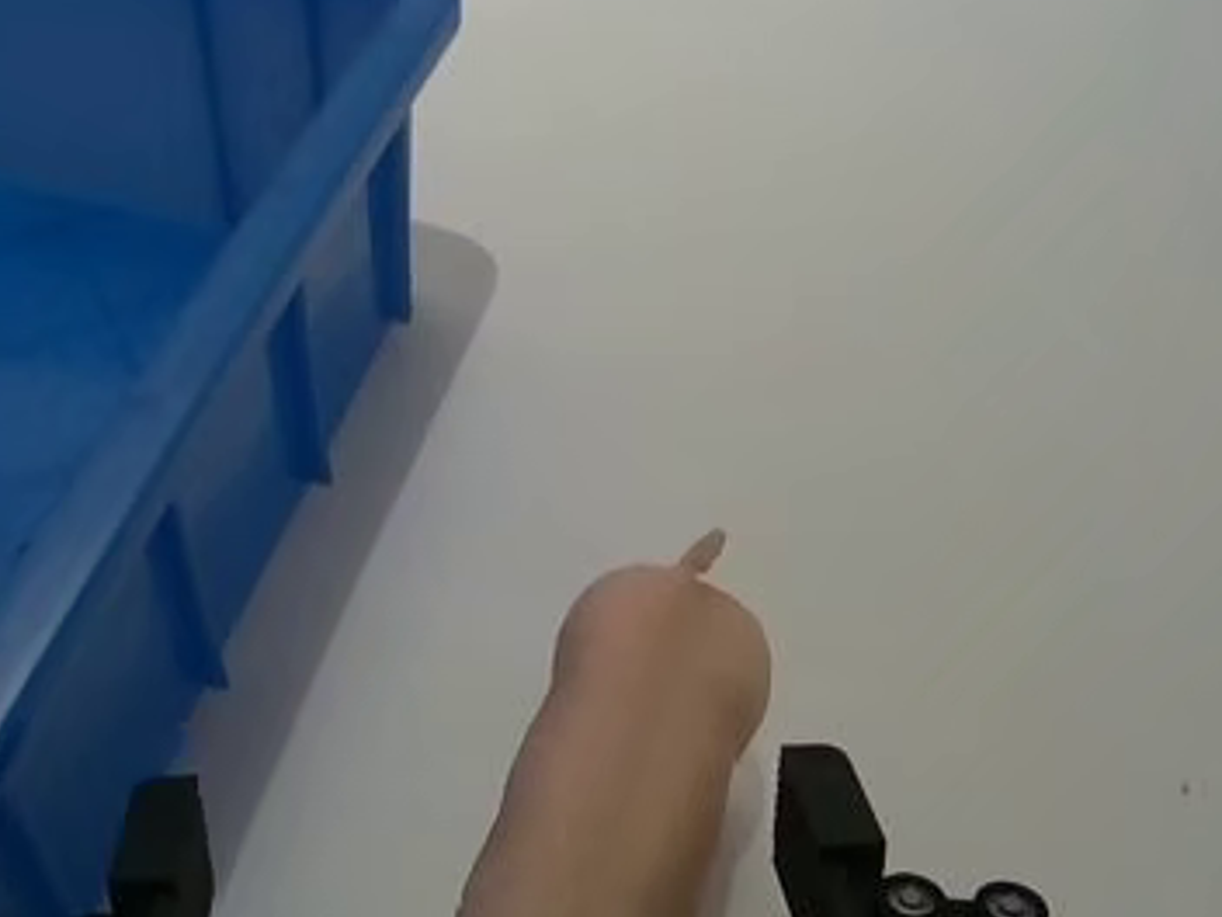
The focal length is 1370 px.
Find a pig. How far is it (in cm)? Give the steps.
Position in the image: (584, 887)
Opposite edges: (508, 779), (706, 872)
Span in pixels = sqrt((706 - 508)^2 + (872 - 779)^2) = 219 px
True span ≈ 2.7 cm
Distance = focal length * true span / span in pixels = 1370 * 2.7 / 219 = 16.9 cm
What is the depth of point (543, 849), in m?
0.159
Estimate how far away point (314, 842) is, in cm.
21.1
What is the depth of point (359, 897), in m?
0.205
